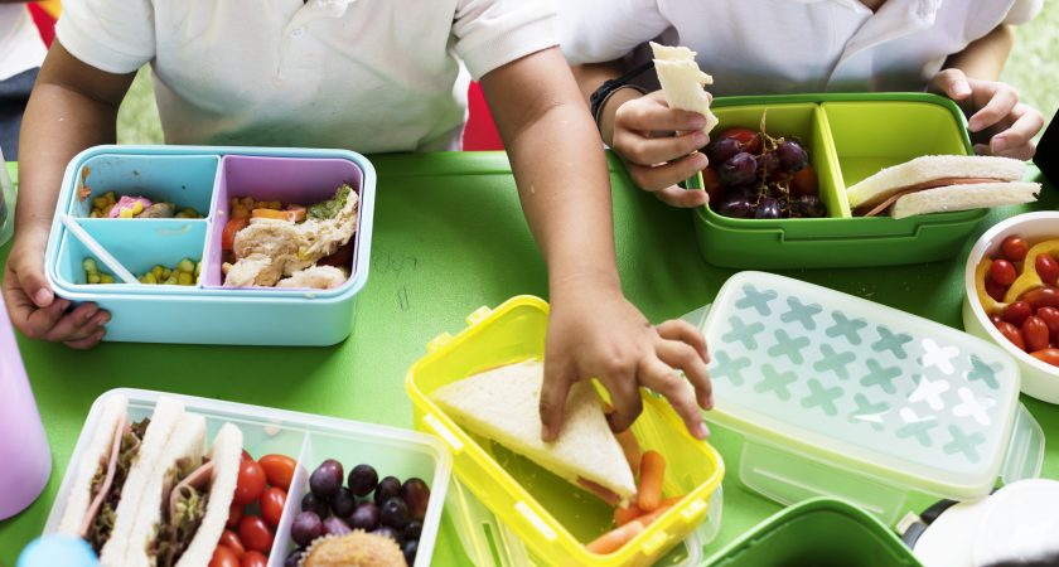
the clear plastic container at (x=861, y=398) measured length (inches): 8.5
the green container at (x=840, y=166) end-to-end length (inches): 7.0
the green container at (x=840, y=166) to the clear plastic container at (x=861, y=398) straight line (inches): 7.9
